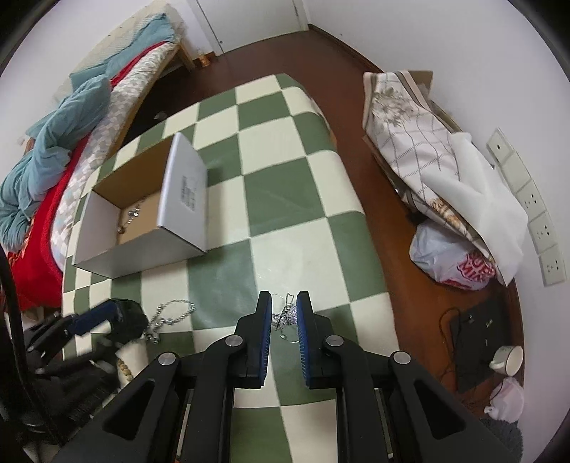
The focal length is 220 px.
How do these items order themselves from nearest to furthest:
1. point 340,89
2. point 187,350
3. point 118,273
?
1. point 187,350
2. point 118,273
3. point 340,89

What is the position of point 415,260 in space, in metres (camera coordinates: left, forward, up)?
(-0.373, 0.542, -0.052)

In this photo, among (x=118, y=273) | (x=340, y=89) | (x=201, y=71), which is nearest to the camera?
(x=118, y=273)

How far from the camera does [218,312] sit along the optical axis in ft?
0.635

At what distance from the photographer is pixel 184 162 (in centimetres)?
20.0

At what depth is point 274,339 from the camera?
17.5 cm

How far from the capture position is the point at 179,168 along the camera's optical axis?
0.188 m

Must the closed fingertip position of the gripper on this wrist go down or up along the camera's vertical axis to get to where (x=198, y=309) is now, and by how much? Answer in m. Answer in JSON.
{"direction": "down", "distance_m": 0.030}

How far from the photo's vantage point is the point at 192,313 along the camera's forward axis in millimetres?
199

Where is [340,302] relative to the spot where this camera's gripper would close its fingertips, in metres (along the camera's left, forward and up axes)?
(-0.046, 0.044, -0.014)

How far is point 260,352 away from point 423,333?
0.618 metres

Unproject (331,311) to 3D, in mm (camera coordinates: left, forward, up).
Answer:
(-39, 173, -57)

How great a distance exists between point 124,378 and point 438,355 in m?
0.716

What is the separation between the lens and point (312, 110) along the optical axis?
10.31 inches

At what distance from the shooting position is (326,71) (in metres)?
0.998

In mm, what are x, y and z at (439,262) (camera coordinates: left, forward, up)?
(-402, 462, -53)

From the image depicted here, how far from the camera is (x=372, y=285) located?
17.2 cm

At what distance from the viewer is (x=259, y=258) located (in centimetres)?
20.3

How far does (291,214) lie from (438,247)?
468 mm

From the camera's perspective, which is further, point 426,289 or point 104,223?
point 426,289

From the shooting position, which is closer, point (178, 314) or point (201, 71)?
point (178, 314)

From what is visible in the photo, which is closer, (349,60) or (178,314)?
(178,314)

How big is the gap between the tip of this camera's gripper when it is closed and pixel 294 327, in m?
0.058

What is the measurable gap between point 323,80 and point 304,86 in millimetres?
118

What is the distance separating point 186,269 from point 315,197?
152 mm

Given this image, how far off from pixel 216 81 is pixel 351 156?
4.067 feet

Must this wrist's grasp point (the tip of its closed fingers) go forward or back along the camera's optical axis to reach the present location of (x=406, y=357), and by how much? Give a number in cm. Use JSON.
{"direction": "back", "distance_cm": 6.9}
